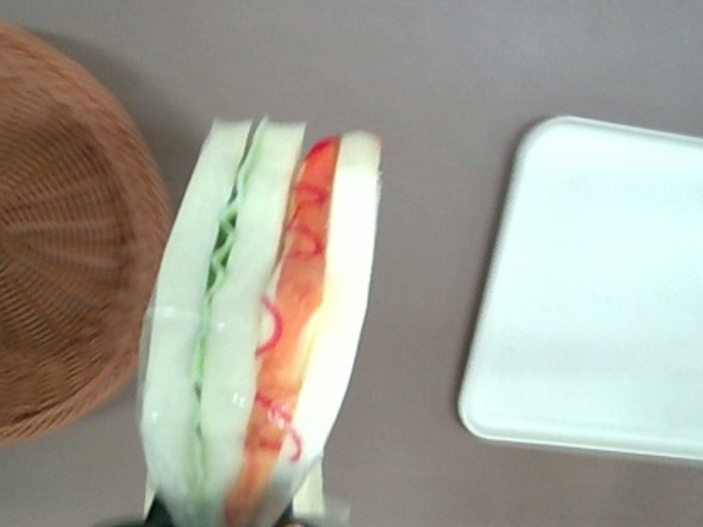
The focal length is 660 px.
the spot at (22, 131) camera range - 431 millimeters
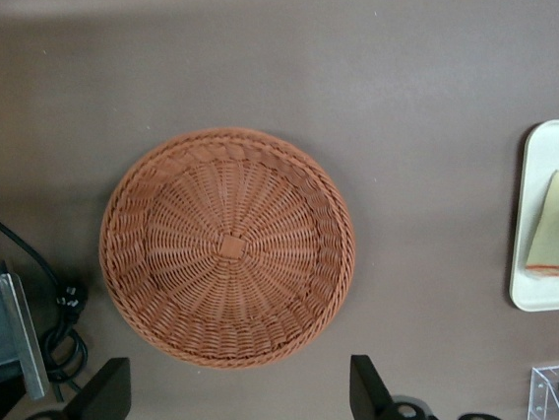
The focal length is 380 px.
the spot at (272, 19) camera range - 449 millimeters
